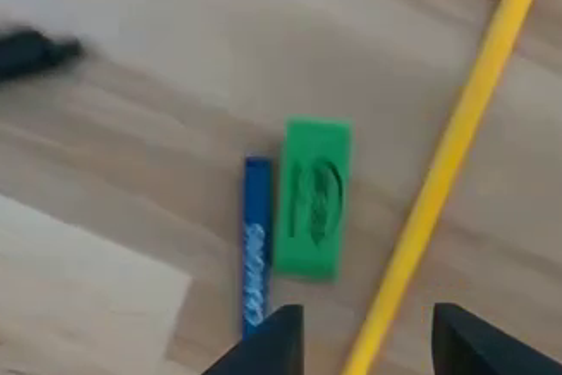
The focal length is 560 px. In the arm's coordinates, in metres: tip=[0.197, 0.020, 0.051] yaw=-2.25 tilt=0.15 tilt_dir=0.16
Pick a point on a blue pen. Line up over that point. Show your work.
Blue pen: pixel (260, 167)
Where the gripper would land: (380, 235)
Gap right in the image ≈ -0.035 m
Gap up in the image ≈ 0.022 m
Image right, in the arm's axes = (cos(yaw), sin(yaw)) = (cos(-2.25), sin(-2.25)) = (-0.628, -0.778)
Image up, in the arm's axes = (-sin(yaw), cos(yaw)) = (0.778, -0.628)
Move = gap right × image right + gap up × image up = -0.035 × (-0.628, -0.778) + 0.022 × (0.778, -0.628) = (0.039, 0.013) m
Target = tip + move = (0.197, 0.020) + (0.039, 0.013) = (0.236, 0.033) m
Length of the move = √(0.039² + 0.013²) = 0.041 m
Already lined up (within 0.02 m)? 0.041 ≥ 0.02, so no
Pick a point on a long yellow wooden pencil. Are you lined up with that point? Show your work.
Long yellow wooden pencil: pixel (435, 202)
Where the gripper would land: (380, 235)
Gap right in the image ≈ 0.017 m
Gap up in the image ≈ 0.011 m
Image right, in the arm's axes = (cos(yaw), sin(yaw)) = (cos(-2.25), sin(-2.25)) = (-0.628, -0.778)
Image up, in the arm's axes = (-sin(yaw), cos(yaw)) = (0.778, -0.628)
Move = gap right × image right + gap up × image up = 0.017 × (-0.628, -0.778) + 0.011 × (0.778, -0.628) = (-0.002, -0.020) m
Target = tip + move = (0.197, 0.020) + (-0.002, -0.020) = (0.195, 0.000) m
Length of the move = √((-0.002)² + (-0.020)²) = 0.02010 m
Lined up (within 0.02 m)? 0.02010 ≥ 0.02, so no
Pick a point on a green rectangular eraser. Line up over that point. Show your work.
Green rectangular eraser: pixel (308, 231)
Where the gripper would land: (380, 235)
Gap right in the image ≈ -0.022 m
Gap up in the image ≈ 0.003 m
Image right, in the arm's axes = (cos(yaw), sin(yaw)) = (cos(-2.25), sin(-2.25)) = (-0.628, -0.778)
Image up, in the arm's axes = (-sin(yaw), cos(yaw)) = (0.778, -0.628)
Move = gap right × image right + gap up × image up = -0.022 × (-0.628, -0.778) + 0.003 × (0.778, -0.628) = (0.016, 0.015) m
Target = tip + move = (0.197, 0.020) + (0.016, 0.015) = (0.213, 0.035) m
Length of the move = √(0.016² + 0.015²) = 0.022 m
Already lined up (within 0.02 m)? 0.022 ≥ 0.02, so no
